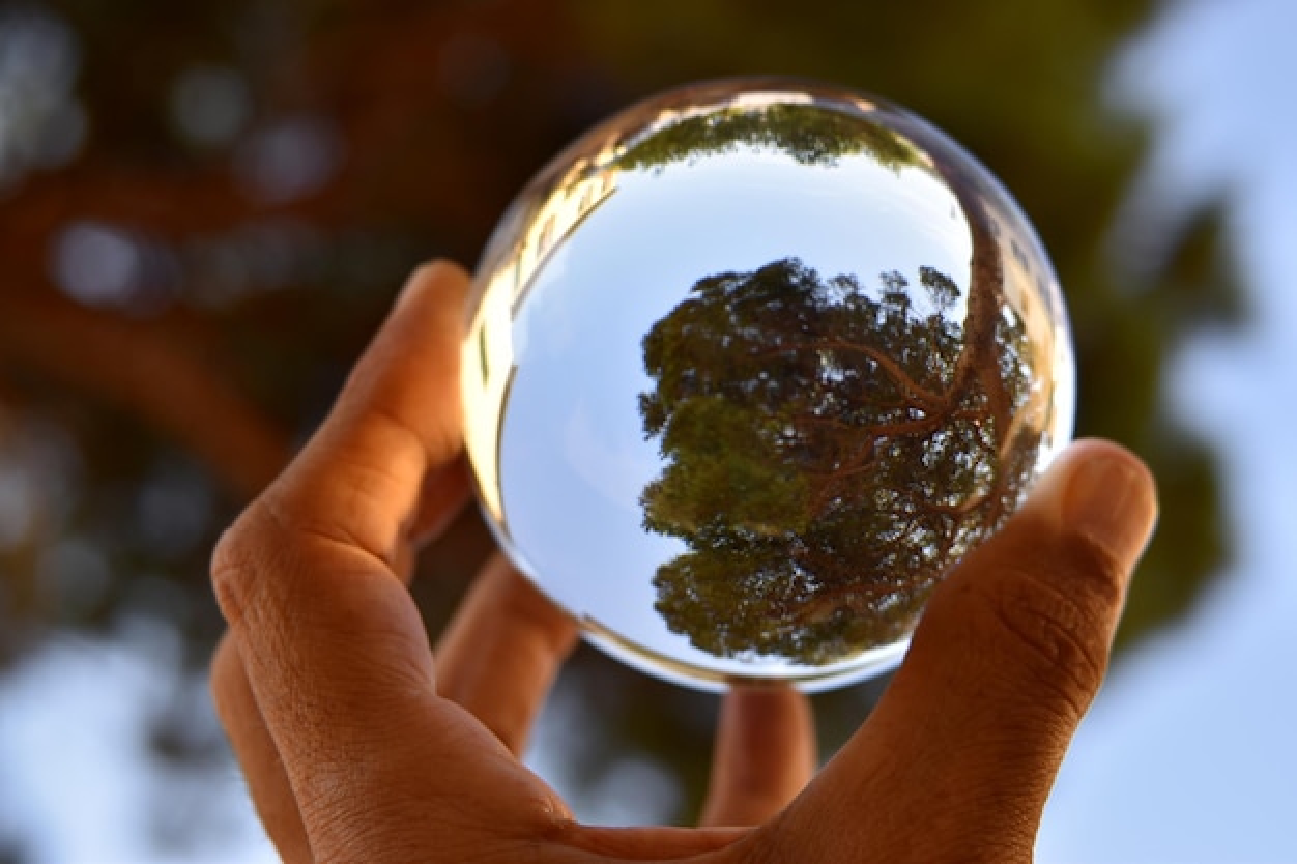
width across the crystal ball = 80mm.
depth to the crystal ball = 257mm.
